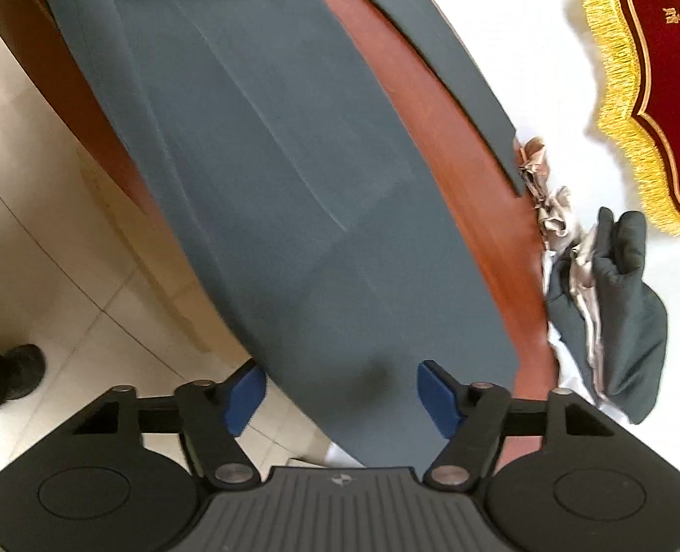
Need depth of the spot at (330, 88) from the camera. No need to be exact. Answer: 0.22 m
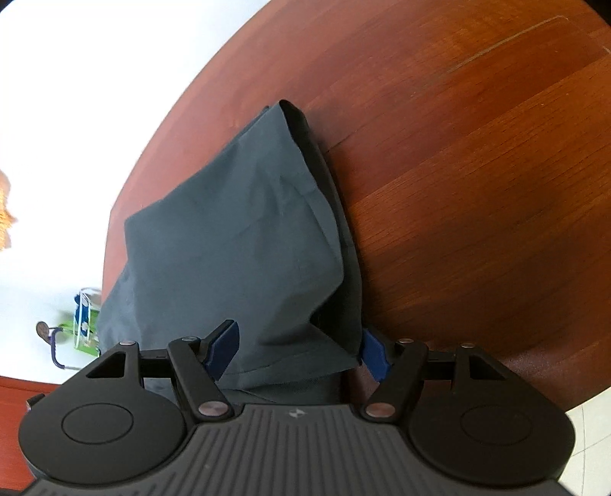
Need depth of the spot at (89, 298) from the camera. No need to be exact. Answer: 1.19 m
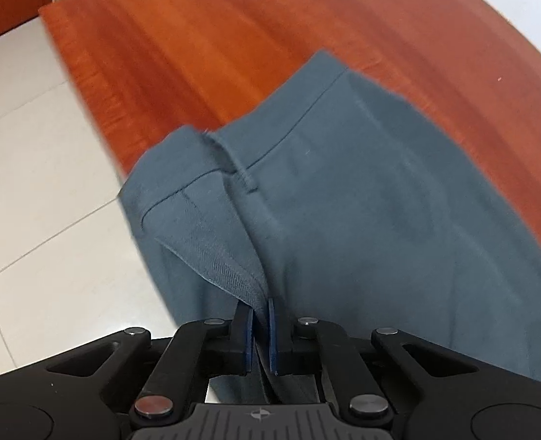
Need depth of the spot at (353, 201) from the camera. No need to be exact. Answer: 0.24 m
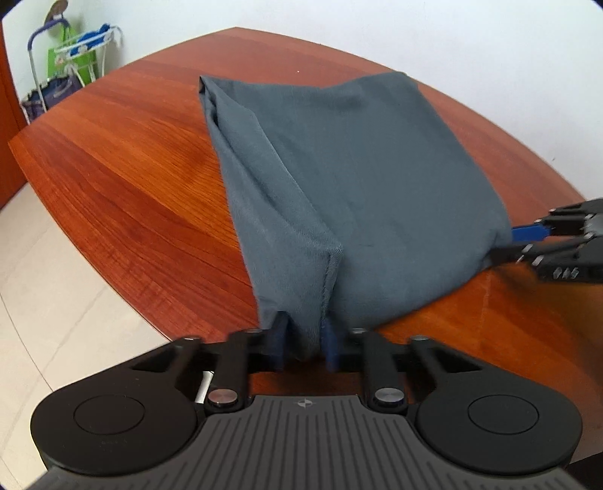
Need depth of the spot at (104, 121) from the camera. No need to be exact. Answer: 0.30 m
